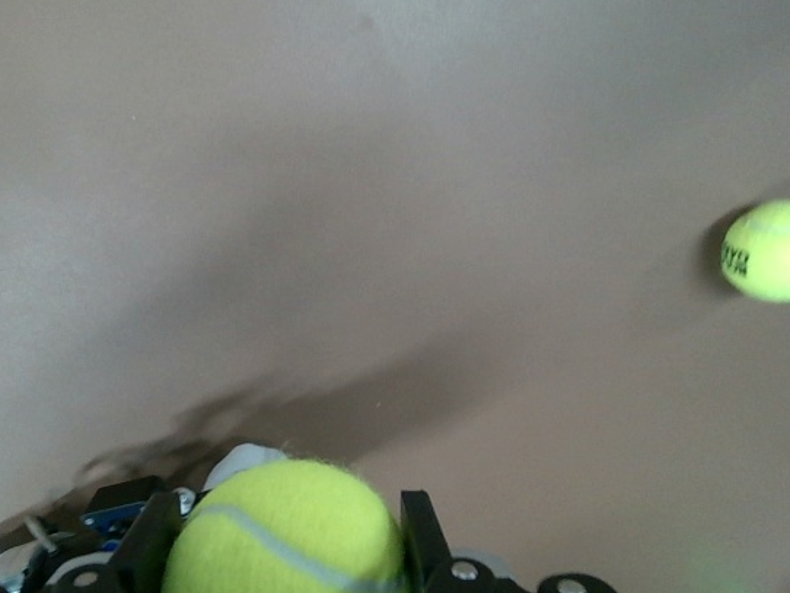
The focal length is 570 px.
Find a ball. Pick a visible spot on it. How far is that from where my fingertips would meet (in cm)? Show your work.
Where the fingertips would meet: pixel (289, 513), depth ≈ 16.4 cm
Ball: pixel (282, 560), depth ≈ 12.2 cm
Ahead = object depth - fingertip depth = 12.2 - 16.4 = -4.2 cm
Right of the fingertips ≈ 0.1 cm
Down from the fingertips ≈ -0.5 cm
Total distance = √(ahead² + right² + down²) = √((-4.2)² + 0.1² + (-0.5)²) = 4.2 cm
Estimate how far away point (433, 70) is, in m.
0.380
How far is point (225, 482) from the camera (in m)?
0.148
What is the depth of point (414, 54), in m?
0.377
